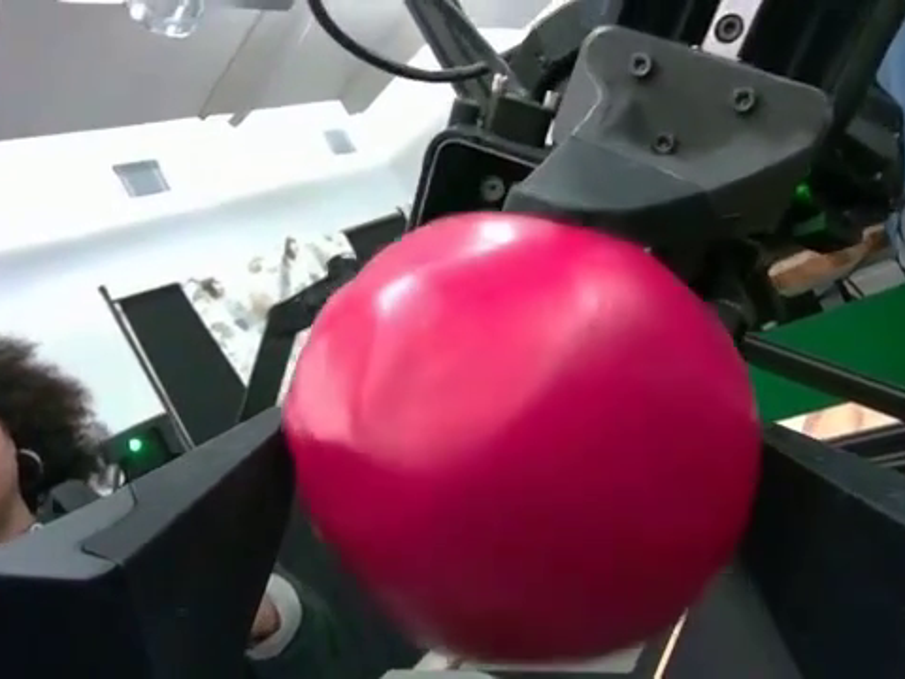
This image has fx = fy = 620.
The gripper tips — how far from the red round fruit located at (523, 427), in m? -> about 0.032 metres
